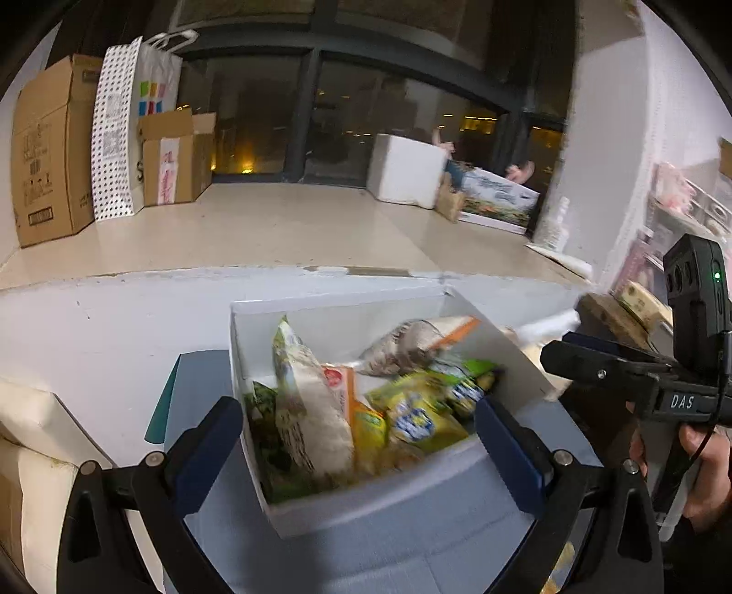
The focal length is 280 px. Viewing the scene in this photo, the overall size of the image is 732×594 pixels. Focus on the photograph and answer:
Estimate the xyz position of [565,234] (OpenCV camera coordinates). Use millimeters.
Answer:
(592, -238, 629)

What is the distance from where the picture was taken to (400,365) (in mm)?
308

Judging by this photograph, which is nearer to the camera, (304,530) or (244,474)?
(304,530)

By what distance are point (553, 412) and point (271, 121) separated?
94.8 cm

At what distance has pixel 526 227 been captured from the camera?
762 millimetres

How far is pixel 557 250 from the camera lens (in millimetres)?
645

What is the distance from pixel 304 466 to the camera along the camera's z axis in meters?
0.20

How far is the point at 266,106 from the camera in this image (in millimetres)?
595

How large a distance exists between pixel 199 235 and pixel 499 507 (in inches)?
21.32

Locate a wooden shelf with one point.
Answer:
(613,315)

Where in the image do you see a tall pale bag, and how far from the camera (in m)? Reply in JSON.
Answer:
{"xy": [307, 402], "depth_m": 0.237}

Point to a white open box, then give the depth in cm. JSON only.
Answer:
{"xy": [503, 347], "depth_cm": 29.9}

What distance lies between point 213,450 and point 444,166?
0.78 meters

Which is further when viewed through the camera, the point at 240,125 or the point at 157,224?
the point at 240,125

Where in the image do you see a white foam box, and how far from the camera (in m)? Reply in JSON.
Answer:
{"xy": [405, 169], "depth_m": 0.638}

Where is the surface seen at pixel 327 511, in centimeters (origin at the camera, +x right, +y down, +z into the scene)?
(-2.2, 13.3, 15.7)

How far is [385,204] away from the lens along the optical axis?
67.3cm

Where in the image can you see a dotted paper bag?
[117,133]

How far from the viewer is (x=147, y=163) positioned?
40.2cm

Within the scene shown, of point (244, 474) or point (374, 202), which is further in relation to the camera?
point (374, 202)

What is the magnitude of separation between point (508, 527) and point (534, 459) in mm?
267

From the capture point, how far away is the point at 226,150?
64.0 centimetres
